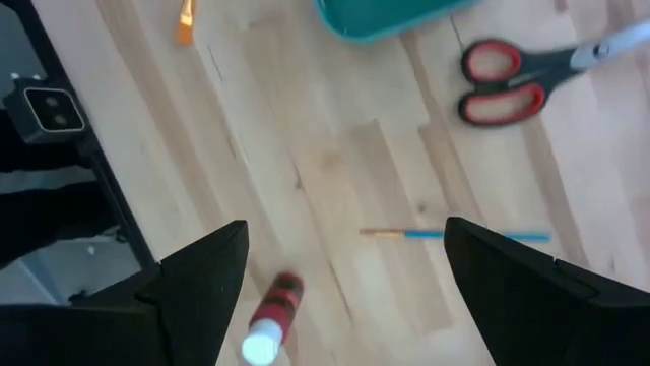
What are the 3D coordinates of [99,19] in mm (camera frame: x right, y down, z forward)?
(-221, -157, 320)

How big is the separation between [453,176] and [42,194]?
897mm

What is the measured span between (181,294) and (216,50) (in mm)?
296

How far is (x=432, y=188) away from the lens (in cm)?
30.6

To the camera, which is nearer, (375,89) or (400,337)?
(375,89)

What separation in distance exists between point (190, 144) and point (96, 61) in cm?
12.6

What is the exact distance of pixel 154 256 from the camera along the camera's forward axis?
0.356 metres

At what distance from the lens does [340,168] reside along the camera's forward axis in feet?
1.030

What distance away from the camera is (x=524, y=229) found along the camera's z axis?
301mm

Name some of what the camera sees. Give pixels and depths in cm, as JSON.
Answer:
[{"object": "round white-capped pot", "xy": [271, 324], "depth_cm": 25.7}]

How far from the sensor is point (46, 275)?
1.336 m

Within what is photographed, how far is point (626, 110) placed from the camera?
0.274 meters

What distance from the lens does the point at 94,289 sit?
132.3cm

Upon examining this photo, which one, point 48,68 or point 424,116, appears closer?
point 424,116

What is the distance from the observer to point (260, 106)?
1.030ft

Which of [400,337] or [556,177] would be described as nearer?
[556,177]

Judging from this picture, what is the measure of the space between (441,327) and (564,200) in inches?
6.53

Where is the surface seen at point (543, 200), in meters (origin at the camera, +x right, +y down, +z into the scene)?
(0.199, 0.019, 0.294)
